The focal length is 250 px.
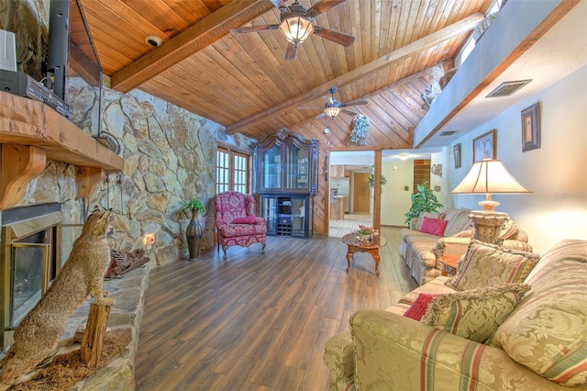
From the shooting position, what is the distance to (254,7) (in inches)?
92.8

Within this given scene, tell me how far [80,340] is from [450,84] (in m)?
4.14

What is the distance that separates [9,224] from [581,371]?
7.71 ft

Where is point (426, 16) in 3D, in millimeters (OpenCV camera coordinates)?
(1787, -2389, 3412)

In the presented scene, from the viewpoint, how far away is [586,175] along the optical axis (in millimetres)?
1853

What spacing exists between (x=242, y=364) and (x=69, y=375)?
0.89 m

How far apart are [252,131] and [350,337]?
527cm

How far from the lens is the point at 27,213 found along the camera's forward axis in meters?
1.53

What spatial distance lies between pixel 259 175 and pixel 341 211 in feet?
14.9

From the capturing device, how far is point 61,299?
121 centimetres

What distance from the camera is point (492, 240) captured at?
213 centimetres

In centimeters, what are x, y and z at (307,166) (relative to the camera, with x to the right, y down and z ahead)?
(33, -67, 593)

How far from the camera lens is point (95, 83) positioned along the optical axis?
225cm

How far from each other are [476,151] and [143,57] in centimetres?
456

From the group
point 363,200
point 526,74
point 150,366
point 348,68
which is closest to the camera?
point 150,366

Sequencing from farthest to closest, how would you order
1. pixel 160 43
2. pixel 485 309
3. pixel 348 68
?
pixel 348 68, pixel 160 43, pixel 485 309

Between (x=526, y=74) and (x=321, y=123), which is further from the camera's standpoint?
(x=321, y=123)

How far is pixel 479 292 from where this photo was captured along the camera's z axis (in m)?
1.01

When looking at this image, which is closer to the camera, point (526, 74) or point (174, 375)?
point (174, 375)

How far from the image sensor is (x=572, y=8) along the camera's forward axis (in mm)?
1289

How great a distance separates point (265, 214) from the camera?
242 inches

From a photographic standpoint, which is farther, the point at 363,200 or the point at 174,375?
the point at 363,200

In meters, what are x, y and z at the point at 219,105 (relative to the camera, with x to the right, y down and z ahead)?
(-1.22, -1.49, 4.21)
